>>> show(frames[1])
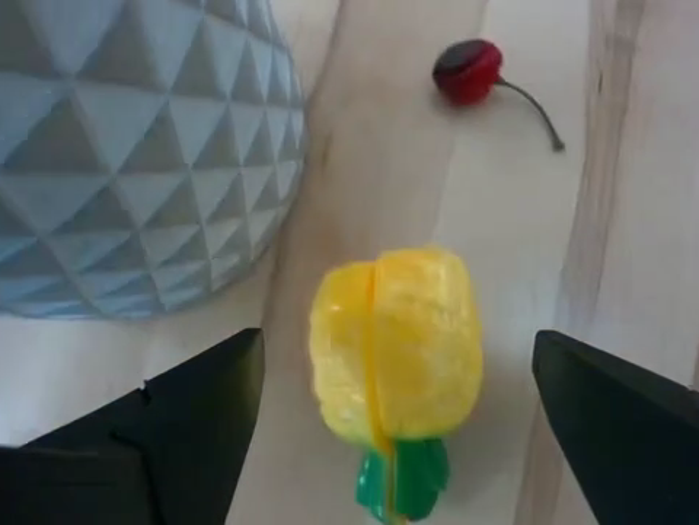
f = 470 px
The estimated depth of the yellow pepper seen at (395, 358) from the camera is 11.5 centimeters.
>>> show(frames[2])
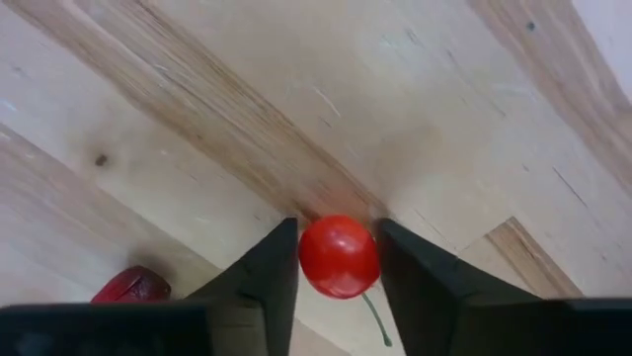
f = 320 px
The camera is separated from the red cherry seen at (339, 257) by 9.8 centimeters.
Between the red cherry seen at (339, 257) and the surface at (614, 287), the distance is 11.4 centimeters.
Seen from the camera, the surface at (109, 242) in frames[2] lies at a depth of 11.2 centimeters.
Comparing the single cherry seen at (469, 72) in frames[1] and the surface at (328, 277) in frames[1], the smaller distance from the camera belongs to the surface at (328, 277) in frames[1].
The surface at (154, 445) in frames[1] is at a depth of 6.0 centimeters.
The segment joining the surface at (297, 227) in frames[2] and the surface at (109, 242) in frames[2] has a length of 6.8 centimeters.
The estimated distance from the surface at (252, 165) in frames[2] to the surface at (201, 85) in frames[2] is 2.7 centimeters.
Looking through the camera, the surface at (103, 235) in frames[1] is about 9.4 centimeters away.
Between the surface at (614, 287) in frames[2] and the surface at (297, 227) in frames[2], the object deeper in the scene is the surface at (614, 287) in frames[2].
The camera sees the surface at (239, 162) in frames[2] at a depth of 9.9 centimeters.
